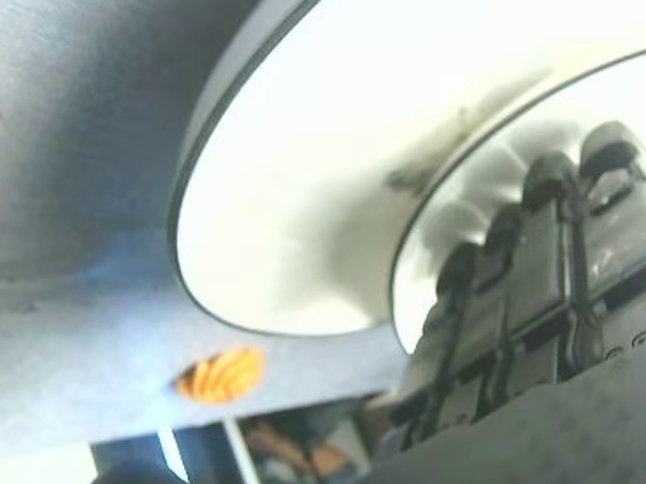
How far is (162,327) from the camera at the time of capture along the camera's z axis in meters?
0.23

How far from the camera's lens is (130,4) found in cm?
11.7

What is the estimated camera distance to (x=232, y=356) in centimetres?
27.7

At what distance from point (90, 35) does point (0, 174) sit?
0.04 metres

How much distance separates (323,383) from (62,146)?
27.6cm

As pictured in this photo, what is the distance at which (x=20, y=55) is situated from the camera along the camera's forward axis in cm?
11.7

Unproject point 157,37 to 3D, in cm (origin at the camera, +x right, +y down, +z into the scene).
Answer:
(-3.1, -3.9, 12.4)

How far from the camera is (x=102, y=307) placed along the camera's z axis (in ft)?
0.66

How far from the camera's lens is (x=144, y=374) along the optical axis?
259 millimetres

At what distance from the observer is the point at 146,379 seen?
0.27 m

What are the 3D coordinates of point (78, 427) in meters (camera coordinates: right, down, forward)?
(-0.112, 0.086, 0.278)

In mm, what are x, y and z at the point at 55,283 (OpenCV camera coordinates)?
(-76, 13, 179)

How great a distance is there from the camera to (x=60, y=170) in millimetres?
144

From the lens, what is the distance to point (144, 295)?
20.3 centimetres
